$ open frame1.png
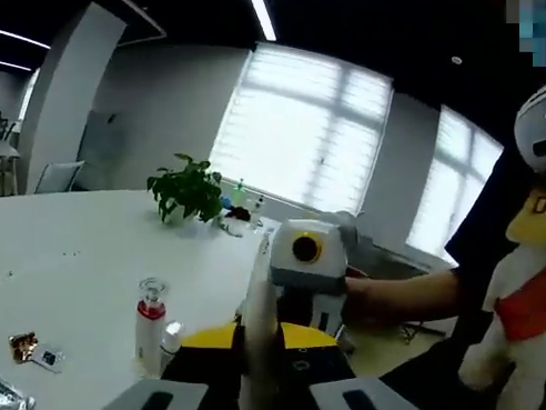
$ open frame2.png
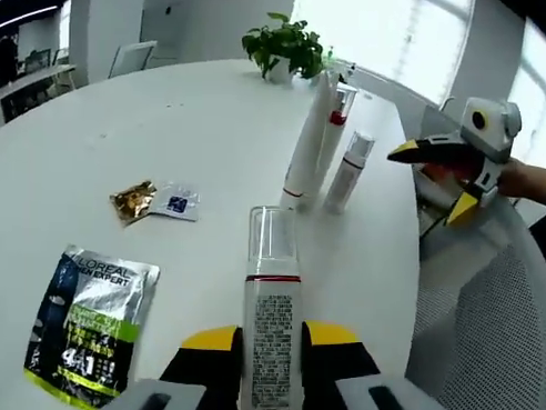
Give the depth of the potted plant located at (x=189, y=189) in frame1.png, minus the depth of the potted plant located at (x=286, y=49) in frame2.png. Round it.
0.2 metres
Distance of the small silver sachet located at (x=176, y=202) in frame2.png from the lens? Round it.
0.3 metres
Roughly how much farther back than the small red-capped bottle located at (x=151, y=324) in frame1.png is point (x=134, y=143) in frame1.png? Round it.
2.4 metres
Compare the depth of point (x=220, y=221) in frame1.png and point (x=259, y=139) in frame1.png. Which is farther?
Point (x=259, y=139) in frame1.png
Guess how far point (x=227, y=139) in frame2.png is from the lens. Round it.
0.4 metres
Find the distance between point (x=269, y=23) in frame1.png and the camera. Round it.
1.9 metres
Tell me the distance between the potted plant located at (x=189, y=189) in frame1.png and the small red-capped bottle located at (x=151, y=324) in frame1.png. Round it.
0.8 metres
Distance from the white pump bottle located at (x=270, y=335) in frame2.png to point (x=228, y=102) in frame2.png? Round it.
0.6 metres
